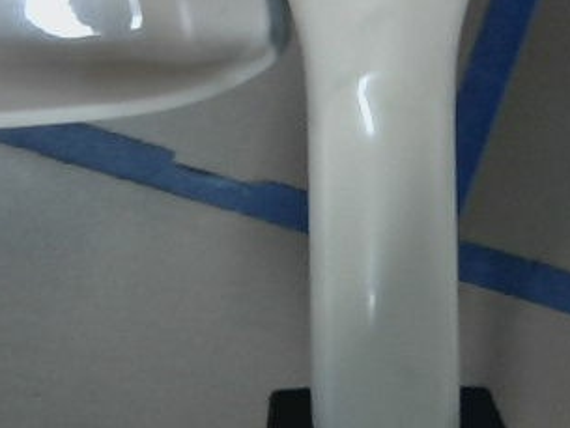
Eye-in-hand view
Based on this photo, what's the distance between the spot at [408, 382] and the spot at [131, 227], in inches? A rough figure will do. 3
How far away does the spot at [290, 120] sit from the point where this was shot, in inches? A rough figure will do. 8
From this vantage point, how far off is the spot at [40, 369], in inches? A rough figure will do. 8
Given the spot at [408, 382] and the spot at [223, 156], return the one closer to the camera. spot at [408, 382]
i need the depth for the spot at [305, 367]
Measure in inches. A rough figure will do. 8
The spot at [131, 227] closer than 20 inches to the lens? yes
